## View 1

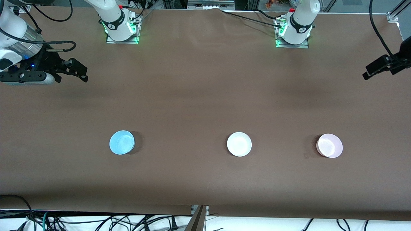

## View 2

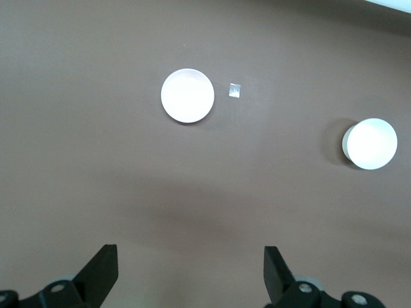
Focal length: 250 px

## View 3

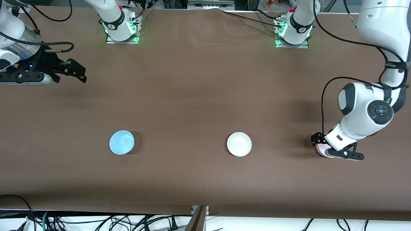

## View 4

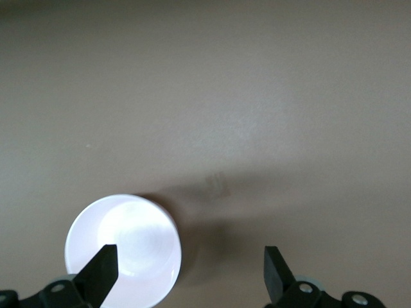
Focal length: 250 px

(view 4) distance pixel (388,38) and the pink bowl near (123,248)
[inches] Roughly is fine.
About 15 inches
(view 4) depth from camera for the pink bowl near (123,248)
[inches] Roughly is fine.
About 11 inches
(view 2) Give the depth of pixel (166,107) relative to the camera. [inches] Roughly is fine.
About 23 inches
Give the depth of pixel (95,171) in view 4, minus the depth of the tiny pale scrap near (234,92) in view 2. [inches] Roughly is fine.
-12 inches
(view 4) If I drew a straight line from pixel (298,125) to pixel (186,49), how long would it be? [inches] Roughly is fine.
About 6 inches
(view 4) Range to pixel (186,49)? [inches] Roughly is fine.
About 11 inches
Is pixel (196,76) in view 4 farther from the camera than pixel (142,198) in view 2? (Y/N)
N
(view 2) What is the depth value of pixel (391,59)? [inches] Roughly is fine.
About 23 inches
